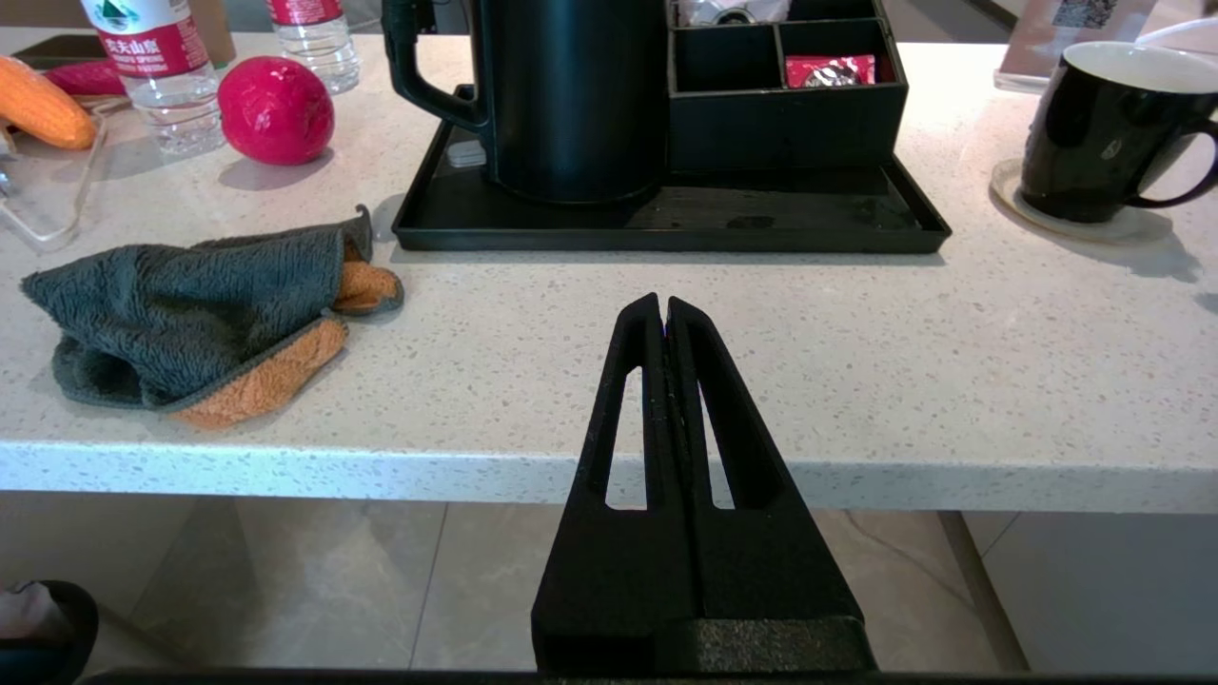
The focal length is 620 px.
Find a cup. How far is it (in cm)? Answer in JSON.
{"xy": [1130, 96], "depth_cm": 36.9}
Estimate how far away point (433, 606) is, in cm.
111.9
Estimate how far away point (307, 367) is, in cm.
31.2
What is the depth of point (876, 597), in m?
1.12
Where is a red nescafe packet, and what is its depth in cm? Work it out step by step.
Position in the image: (834, 69)
Endpoints: (786, 72), (875, 70)
Size in the image = sqrt((875 - 786)**2 + (72 - 70)**2) = 89 px
Actual size ~ 6.5 cm
Depth = focal length * actual size / size in the image = 620 * 6.5 / 89 = 45.3 cm
